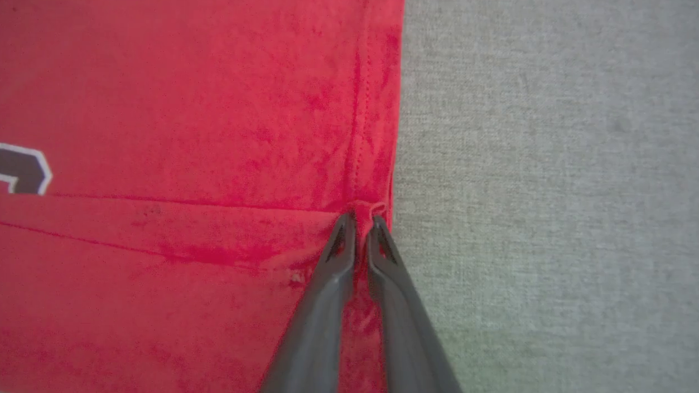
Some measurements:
[request] I want to know how far the red hem near column 366, row 210 is from the camera. Answer in cm. Roughly is fine.
[reply] ~10 centimetres.
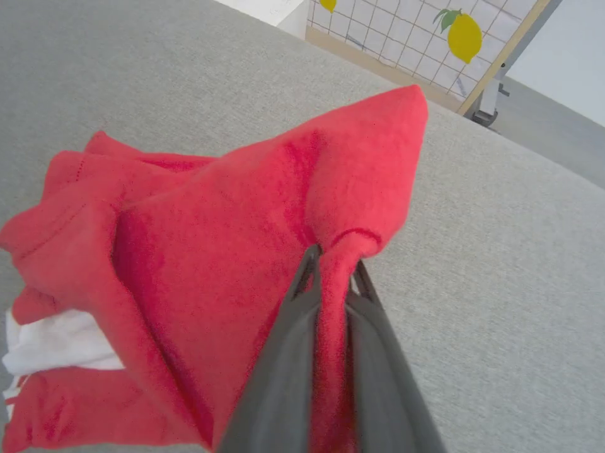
[request] I want to know how far pixel column 474, row 215 is from the camera. Answer in cm. Roughly is fine.
[reply] ~26 centimetres.
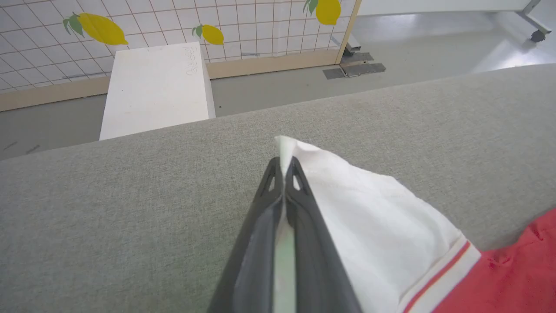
[request] I want to know how far the white box near column 156, row 87 is from the camera. Answer in cm. Roughly is fine.
[reply] ~50 centimetres.
